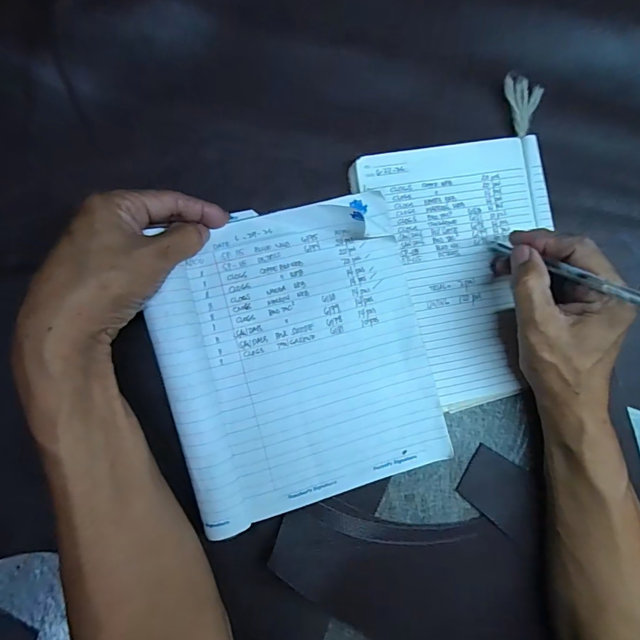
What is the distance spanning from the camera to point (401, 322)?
31.6 centimetres

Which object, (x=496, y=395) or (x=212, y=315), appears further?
(x=496, y=395)

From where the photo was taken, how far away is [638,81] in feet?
1.214

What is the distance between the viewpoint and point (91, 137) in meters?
0.306

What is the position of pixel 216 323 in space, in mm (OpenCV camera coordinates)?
(-71, 2, 289)

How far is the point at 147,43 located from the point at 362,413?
0.317m

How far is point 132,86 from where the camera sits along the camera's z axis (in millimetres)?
309

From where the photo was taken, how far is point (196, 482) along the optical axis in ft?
0.910

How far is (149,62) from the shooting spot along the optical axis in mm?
312

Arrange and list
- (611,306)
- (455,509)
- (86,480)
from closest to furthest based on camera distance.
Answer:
(86,480) < (611,306) < (455,509)

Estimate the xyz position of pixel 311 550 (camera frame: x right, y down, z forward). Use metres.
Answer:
(-0.006, 0.167, 0.302)

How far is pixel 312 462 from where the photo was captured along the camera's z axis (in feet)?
0.991

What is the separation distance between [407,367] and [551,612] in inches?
8.42

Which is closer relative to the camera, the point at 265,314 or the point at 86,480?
the point at 86,480

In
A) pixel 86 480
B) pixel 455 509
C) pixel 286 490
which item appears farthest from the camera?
pixel 455 509

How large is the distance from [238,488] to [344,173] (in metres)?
0.247

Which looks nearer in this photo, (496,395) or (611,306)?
(611,306)

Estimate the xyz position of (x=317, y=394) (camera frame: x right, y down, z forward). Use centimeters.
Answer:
(-0.1, 5.4, 30.3)

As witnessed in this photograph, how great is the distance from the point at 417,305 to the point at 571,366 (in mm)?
109

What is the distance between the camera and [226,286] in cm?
29.1

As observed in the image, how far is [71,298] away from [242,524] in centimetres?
18.3

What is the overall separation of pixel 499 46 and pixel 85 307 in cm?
37.4

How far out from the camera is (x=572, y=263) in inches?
10.65
